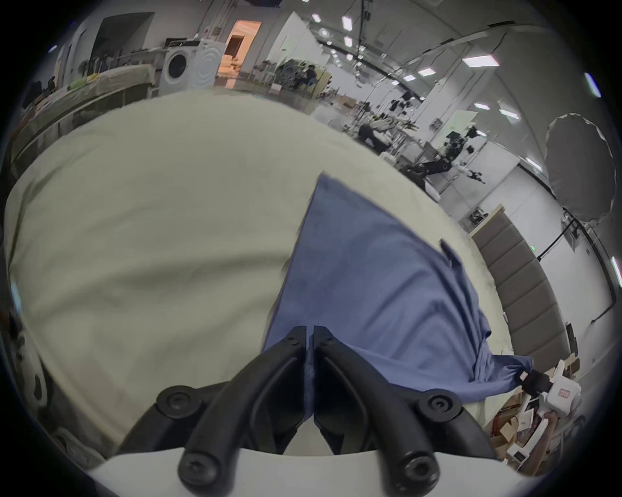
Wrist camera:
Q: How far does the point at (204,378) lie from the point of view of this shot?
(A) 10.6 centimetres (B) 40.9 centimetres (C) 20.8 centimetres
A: A
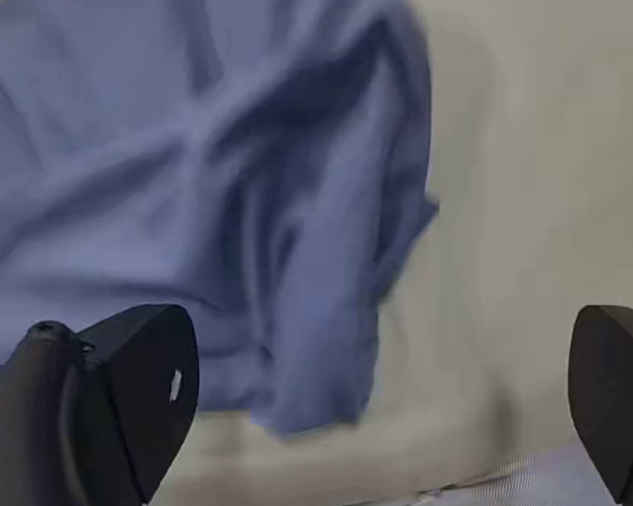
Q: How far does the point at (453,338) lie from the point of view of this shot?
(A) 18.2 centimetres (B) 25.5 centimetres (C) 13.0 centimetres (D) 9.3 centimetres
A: A
